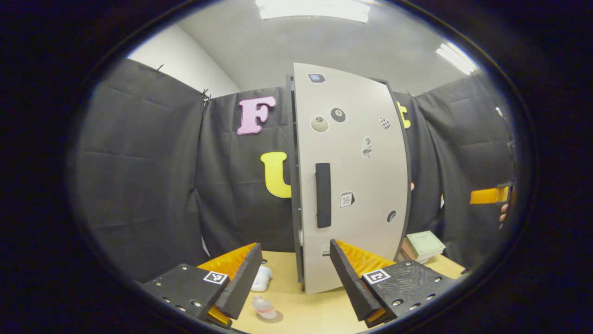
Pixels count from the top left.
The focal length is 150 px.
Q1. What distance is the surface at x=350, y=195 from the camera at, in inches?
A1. 14.1

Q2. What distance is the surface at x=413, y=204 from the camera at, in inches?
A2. 29.7

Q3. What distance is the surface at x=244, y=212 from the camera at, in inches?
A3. 34.2

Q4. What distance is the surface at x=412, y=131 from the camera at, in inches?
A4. 32.5

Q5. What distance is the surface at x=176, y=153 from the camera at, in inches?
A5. 29.2

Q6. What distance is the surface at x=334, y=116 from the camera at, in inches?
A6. 14.1

